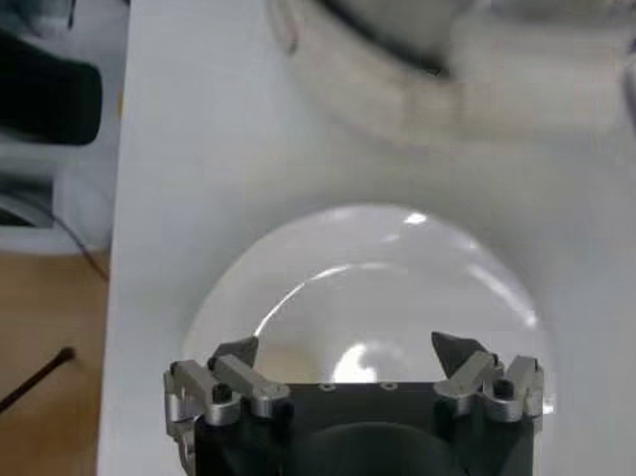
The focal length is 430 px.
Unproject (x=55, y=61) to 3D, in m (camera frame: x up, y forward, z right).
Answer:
(0.330, 0.809, -0.491)

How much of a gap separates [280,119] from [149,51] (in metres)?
0.128

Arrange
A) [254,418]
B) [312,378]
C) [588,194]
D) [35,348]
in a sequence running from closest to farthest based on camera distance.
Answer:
[254,418] → [312,378] → [588,194] → [35,348]

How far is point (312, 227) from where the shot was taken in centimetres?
35.0

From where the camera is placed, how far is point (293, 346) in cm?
35.8

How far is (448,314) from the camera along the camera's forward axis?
367mm

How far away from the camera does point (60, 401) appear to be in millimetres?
1025

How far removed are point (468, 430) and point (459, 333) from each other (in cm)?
23.9

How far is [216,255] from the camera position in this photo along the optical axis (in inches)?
14.38

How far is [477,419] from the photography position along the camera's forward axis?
14.5cm

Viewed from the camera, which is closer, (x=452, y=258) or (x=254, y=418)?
(x=254, y=418)

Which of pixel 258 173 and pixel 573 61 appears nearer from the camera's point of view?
pixel 573 61

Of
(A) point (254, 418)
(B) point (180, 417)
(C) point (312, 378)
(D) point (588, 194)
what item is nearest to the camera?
(A) point (254, 418)

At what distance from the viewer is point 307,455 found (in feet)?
0.414

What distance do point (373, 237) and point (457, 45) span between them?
191 millimetres

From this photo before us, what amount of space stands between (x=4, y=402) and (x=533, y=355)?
3.348 ft

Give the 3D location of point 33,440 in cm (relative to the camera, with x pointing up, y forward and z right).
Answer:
(-48.5, 101.7, -68.1)

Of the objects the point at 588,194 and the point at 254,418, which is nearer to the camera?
the point at 254,418

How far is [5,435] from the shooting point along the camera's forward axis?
1.016 metres

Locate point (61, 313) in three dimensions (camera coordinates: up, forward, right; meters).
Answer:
(-0.184, 1.038, -0.621)

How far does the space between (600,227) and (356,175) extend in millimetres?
235

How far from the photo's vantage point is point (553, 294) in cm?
38.3

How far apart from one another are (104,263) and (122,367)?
27.85 inches
